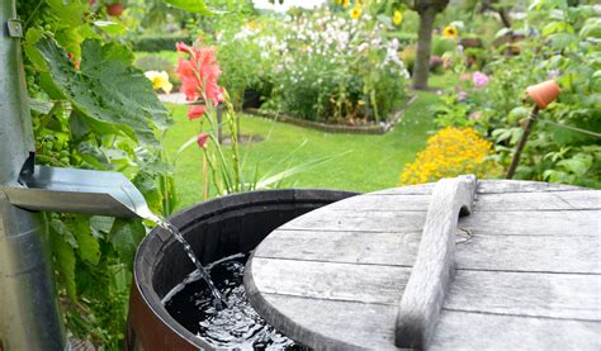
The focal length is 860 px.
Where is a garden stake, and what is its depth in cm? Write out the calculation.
Position in the image: (540, 103)
Opposite edges: (507, 178), (549, 80)
Size in pixels = √((549 − 507)² + (178 − 80)²) = 107 px
Physical size ≈ 50.0 cm
Distance from the camera = focal length × physical size / size in pixels = 860 × 50.0 / 107 = 401.9 cm
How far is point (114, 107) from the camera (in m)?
2.64
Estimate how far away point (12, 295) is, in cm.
256.5
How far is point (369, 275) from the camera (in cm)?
244.7
